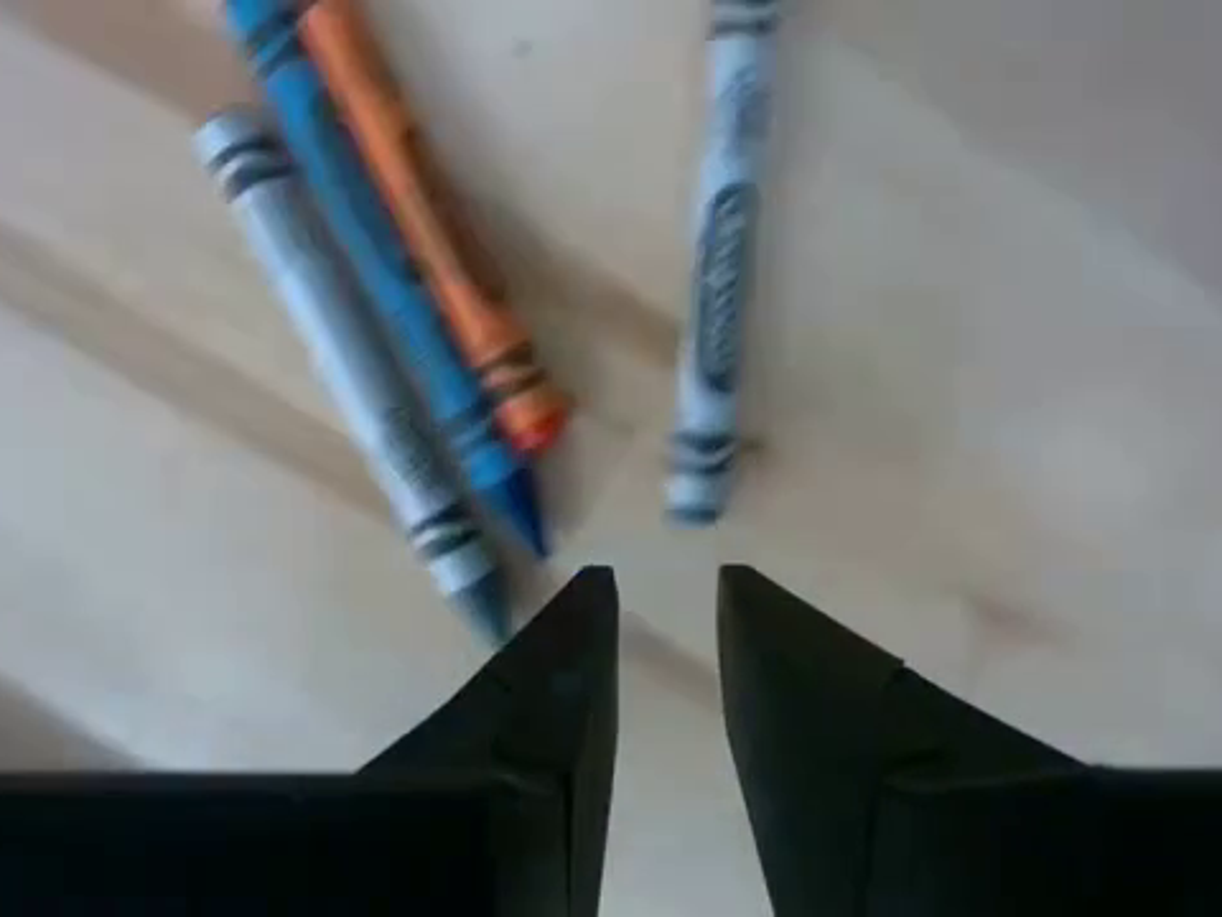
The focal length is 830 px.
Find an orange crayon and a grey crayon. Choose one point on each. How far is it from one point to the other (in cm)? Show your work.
Orange crayon: at (533, 408), depth ≈ 12.2 cm
Grey crayon: at (240, 151), depth ≈ 11.9 cm
Offset in the image plane ≈ 5.7 cm
Depth offset = 12.2 - 11.9 = 0.3 cm
Straight-line distance = √(offset in the image plane² + depth offset²) = √(5.7² + 0.3²) = 5.7 cm
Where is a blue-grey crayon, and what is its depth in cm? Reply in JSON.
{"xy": [495, 475], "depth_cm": 12.4}
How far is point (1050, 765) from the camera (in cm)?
6.1
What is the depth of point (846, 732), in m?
0.065
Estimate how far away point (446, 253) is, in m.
0.119
